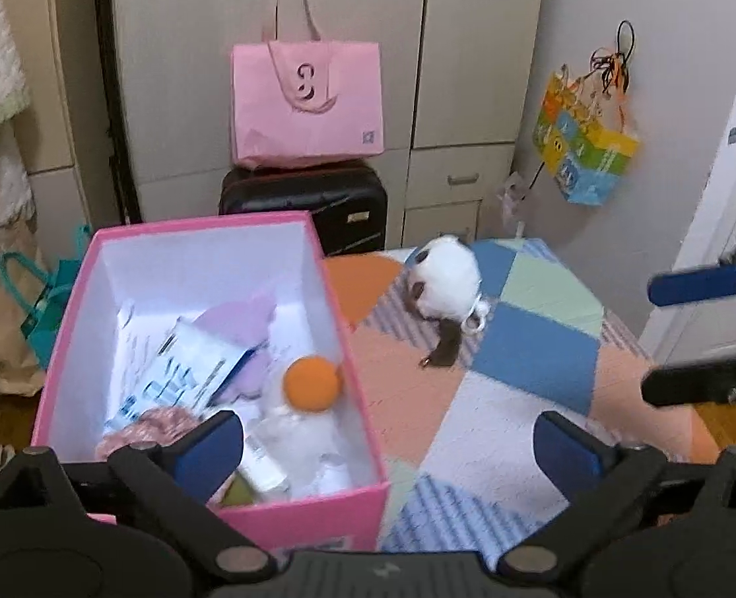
Of the point at <45, 293> and the point at <265, 342>, the one in front from the camera's view is the point at <265, 342>.
The distance between the camera and the point at <259, 116> comes out to 93.1 centimeters.
From where the picture was taken, the point at <488, 287> is about 55.3 centimeters away.
The estimated distance from the point at <130, 101> to the point at <265, 342> is 78.9 centimeters.
In this image, the depth of the point at <130, 101> is roughly 91.4 centimeters.
The point at <620, 231> sits 100.0 centimeters from the camera.
The segment joining the point at <45, 293> and the point at <620, 231> has a length of 133.1 centimeters.
